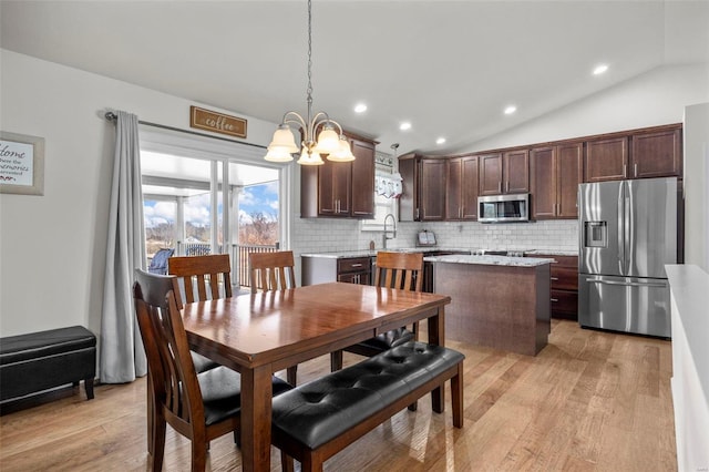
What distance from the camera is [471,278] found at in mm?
3865

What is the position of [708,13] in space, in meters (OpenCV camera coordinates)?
(3.44, -2.16, 3.69)

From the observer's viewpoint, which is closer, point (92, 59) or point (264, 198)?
point (92, 59)

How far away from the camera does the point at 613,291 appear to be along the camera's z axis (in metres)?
4.39

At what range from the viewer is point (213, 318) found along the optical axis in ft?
5.95

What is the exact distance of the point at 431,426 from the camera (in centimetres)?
229

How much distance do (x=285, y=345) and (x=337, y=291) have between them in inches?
45.4

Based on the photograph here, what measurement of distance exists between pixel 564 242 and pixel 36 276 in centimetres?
607

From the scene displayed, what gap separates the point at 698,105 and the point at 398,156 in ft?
12.3

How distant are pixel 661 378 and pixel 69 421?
4.27 m

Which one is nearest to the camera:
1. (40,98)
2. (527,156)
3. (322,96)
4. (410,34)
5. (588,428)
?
(588,428)

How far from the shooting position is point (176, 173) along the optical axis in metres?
3.62

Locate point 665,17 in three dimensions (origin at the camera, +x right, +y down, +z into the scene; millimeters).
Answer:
(3049, -2147, 3732)

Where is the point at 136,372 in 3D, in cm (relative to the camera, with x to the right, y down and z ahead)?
(-177, 111, 310)

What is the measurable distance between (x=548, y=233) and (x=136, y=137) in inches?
213

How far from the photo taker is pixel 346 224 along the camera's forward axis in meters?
5.38

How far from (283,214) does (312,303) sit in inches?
99.2

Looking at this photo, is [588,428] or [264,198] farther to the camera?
[264,198]

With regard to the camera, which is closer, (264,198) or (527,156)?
(264,198)

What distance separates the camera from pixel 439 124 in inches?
213

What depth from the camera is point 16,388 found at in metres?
2.36

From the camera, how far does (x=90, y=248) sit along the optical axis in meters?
2.97

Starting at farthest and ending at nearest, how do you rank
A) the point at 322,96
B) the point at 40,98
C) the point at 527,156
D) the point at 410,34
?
the point at 527,156 > the point at 322,96 > the point at 410,34 > the point at 40,98
